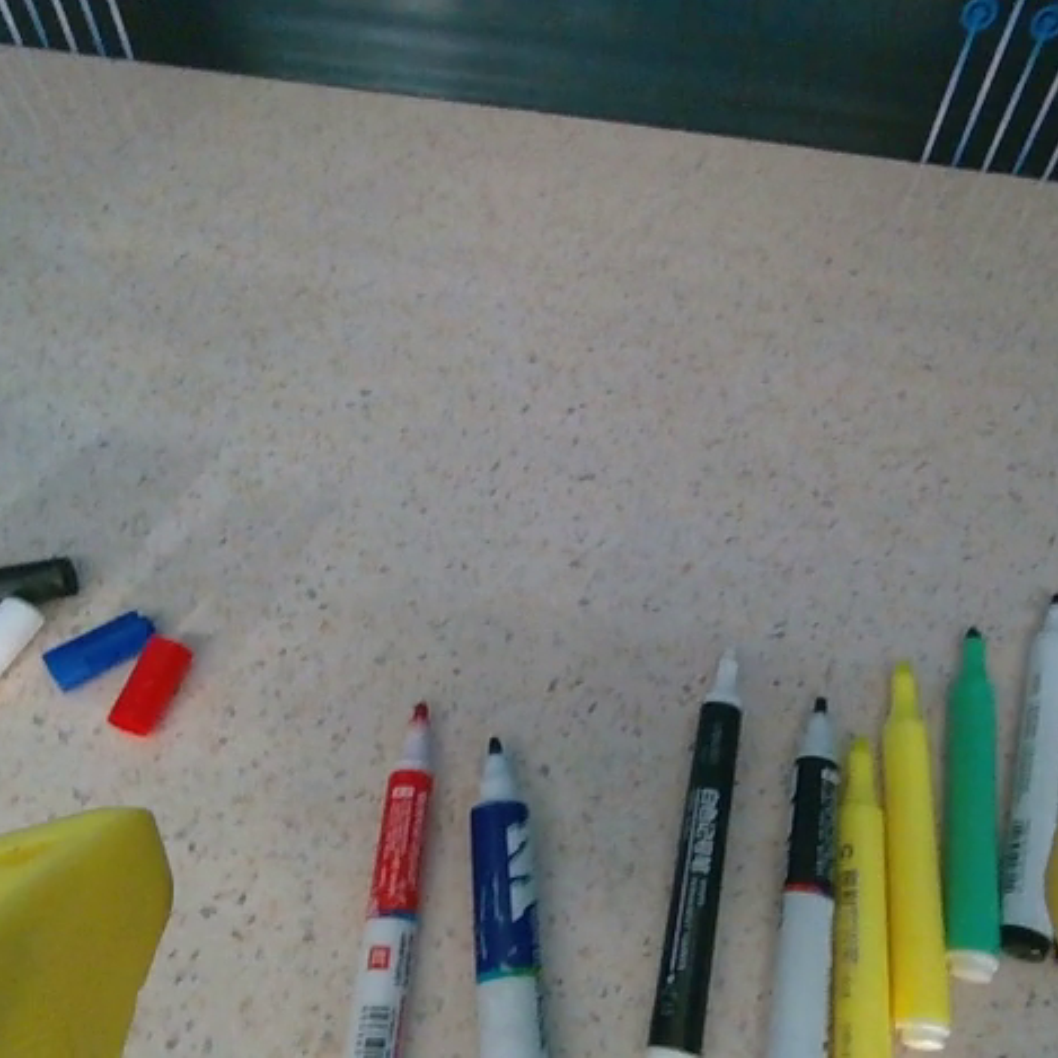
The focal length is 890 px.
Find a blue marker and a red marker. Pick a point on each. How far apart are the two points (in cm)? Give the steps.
Blue marker: at (506, 901), depth ≈ 25.4 cm
Red marker: at (391, 928), depth ≈ 25.4 cm
Offset across the image ≈ 3.4 cm
Depth offset = 25.4 − 25.4 = 0.0 cm
Distance = √(offset across the image² + depth offset²) = √(3.4² + 0.0²) = 3.4 cm
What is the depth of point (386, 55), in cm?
53.0
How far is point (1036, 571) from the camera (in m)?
0.356
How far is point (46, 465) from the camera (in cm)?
36.0
